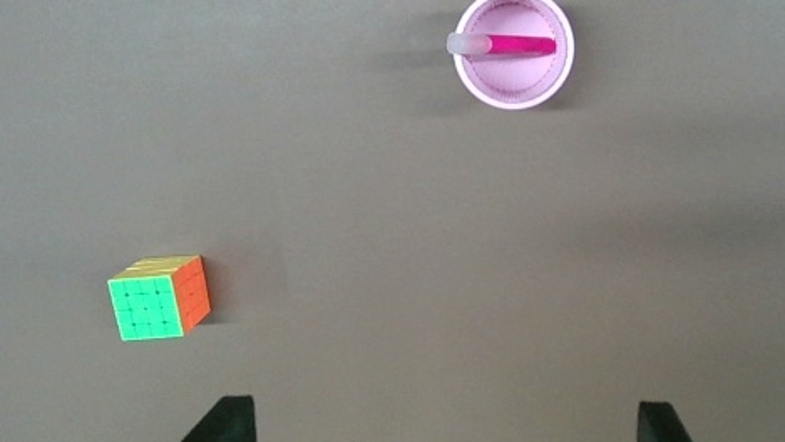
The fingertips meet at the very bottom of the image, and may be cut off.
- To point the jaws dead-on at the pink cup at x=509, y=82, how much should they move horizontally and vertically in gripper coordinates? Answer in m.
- 0.030 meters to the right and 0.125 meters up
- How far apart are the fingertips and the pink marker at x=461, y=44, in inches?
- approximately 14.0 inches
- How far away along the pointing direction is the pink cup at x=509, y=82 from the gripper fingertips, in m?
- approximately 0.430 meters
